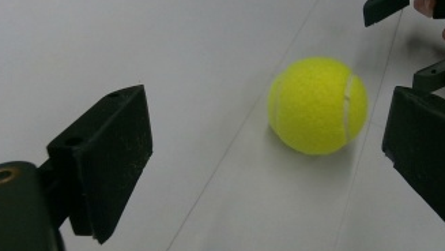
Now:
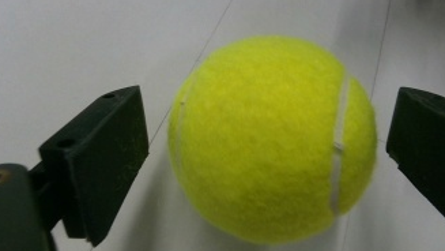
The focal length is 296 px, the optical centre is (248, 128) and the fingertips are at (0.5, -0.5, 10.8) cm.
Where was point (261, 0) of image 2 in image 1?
[309, 45]
